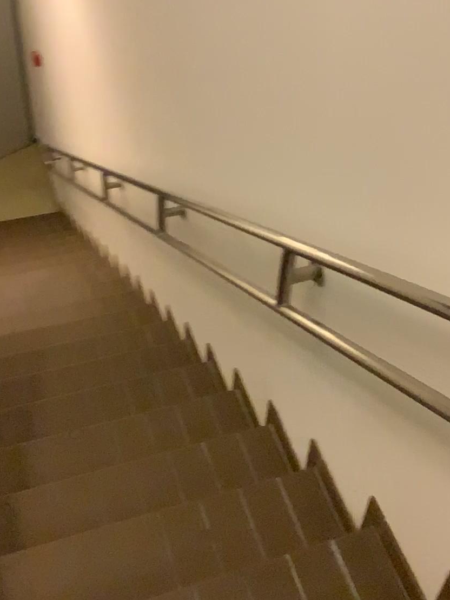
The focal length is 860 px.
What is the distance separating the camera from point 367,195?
1.61 metres

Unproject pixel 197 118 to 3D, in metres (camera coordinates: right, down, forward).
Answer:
(-0.08, -0.55, 2.59)

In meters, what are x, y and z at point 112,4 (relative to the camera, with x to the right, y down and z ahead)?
(-0.44, -1.16, 3.35)

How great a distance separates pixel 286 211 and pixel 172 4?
93 centimetres

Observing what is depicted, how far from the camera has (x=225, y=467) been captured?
7.96 feet

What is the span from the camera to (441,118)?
1303 millimetres

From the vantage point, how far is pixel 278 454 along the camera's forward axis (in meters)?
2.40

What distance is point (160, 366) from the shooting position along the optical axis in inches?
129

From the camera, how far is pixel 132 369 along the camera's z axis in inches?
129

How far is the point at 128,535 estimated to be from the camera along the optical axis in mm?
2145

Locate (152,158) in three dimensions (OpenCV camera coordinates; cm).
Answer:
(-27, -54, 326)

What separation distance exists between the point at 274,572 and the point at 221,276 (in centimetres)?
98

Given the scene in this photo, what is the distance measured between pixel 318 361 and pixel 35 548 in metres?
0.82

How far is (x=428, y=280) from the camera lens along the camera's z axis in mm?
1446

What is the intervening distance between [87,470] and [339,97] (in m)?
1.38

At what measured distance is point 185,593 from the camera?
186 centimetres
